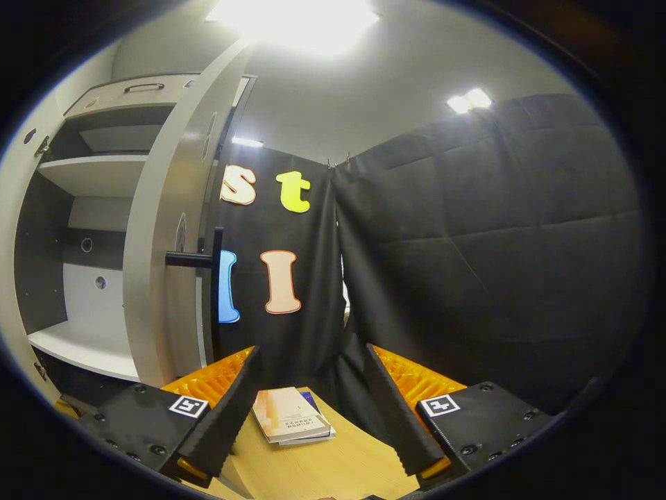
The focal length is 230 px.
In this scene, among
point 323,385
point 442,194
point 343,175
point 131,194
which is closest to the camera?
point 131,194

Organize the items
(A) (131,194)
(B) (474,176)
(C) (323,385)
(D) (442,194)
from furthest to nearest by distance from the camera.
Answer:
(C) (323,385)
(D) (442,194)
(B) (474,176)
(A) (131,194)

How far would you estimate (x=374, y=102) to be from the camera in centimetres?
113.8

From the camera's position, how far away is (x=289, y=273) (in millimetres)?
938

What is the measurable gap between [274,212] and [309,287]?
16.33 inches

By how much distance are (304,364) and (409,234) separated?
0.78 metres

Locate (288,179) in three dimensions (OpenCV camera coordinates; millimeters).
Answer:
(-219, -410, 1062)

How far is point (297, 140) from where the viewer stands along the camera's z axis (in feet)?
3.91

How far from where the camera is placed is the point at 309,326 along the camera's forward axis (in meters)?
0.94

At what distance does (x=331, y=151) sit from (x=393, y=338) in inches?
48.87

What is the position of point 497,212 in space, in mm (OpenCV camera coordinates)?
(503, -131, 524)

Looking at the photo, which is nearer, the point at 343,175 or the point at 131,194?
the point at 131,194

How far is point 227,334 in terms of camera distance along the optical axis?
2.279 ft

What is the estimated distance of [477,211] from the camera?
1.894 feet

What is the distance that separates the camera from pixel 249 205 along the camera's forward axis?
0.89m

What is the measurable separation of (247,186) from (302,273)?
51.0cm

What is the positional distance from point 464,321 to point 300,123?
1415mm

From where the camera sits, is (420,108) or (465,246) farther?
(420,108)

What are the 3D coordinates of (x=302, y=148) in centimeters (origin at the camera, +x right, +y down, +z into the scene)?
(-17.2, -70.9, 122.6)

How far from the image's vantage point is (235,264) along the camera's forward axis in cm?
78.0

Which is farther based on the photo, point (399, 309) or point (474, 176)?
point (399, 309)

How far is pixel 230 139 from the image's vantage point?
0.30 m

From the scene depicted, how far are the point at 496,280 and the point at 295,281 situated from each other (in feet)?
2.55
